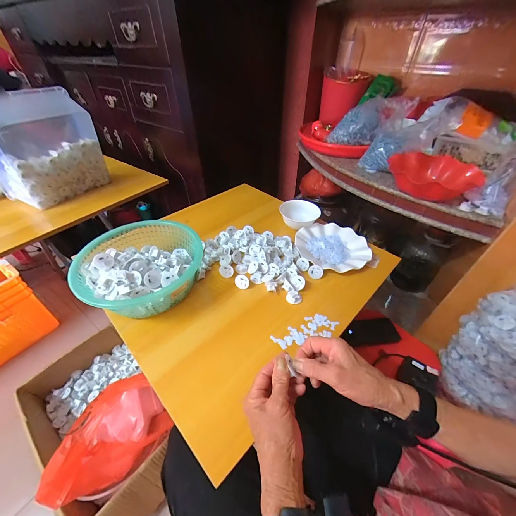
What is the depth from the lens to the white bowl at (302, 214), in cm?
69.4
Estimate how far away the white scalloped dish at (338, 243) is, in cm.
61.4
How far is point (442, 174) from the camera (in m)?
0.635
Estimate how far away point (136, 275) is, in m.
0.451
